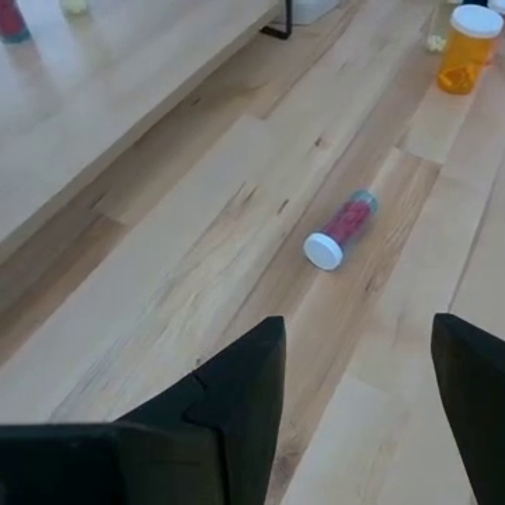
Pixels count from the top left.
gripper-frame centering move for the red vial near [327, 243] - 0.004 meters left / 0.037 meters down
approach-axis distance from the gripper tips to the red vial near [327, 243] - 0.185 meters
